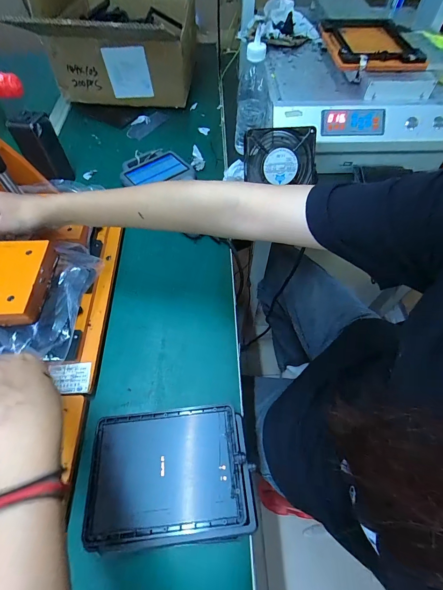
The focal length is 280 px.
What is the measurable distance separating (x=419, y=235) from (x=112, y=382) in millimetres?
382

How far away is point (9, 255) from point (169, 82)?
0.587 metres

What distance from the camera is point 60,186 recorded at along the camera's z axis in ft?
1.617

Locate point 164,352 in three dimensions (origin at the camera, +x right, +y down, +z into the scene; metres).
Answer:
(-0.082, 0.083, 0.411)

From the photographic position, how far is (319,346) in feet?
1.878

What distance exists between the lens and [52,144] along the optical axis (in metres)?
0.523

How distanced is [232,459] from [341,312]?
37.7 centimetres

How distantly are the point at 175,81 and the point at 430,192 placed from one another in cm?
68.4

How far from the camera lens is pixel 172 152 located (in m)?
0.614

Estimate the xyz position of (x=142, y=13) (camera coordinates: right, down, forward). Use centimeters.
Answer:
(-24.0, -85.4, 86.3)

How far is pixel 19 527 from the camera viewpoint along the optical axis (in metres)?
0.176

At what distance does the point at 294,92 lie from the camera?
520 millimetres

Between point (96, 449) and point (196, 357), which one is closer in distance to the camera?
point (96, 449)

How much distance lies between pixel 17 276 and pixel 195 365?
0.243 m

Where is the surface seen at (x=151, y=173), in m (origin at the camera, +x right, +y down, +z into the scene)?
(-0.142, -0.248, 0.579)

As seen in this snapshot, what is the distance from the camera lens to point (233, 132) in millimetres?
642

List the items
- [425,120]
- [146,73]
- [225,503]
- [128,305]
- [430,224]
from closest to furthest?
[430,224] < [225,503] < [128,305] < [425,120] < [146,73]

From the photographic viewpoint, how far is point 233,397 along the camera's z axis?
0.383m

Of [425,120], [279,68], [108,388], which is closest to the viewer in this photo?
[108,388]

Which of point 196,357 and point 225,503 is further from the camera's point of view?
point 196,357

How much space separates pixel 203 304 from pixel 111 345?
14.9cm

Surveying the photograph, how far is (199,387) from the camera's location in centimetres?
38.9

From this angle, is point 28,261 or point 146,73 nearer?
point 28,261
